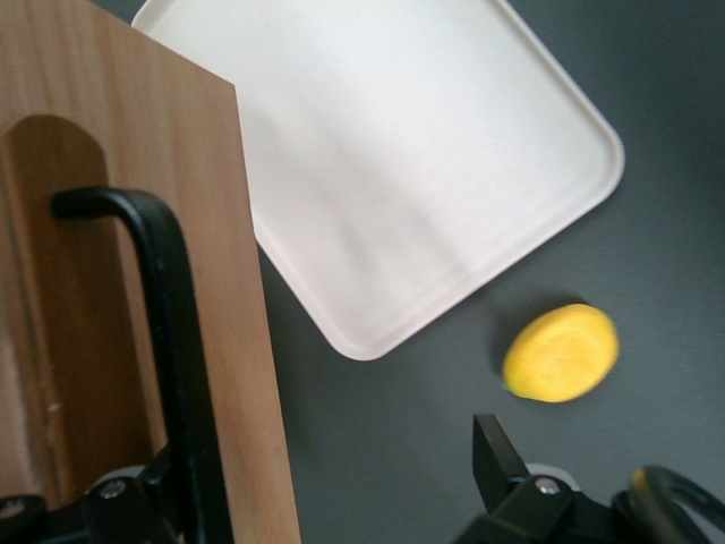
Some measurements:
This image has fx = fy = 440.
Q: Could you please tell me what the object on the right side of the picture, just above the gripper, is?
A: It looks like a yellow lemon.
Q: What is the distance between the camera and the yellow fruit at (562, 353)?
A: 29.9 centimeters from the camera.
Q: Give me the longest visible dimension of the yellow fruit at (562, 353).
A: Somewhere around 8.5 centimeters.
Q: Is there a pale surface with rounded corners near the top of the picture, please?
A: Yes, there is.
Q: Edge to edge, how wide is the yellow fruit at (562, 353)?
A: 6.0 centimeters, roughly.
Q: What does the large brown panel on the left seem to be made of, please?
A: It seems to be made of wood.
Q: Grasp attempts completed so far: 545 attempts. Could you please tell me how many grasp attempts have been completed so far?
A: So far, 545 grasp attempts have been completed.
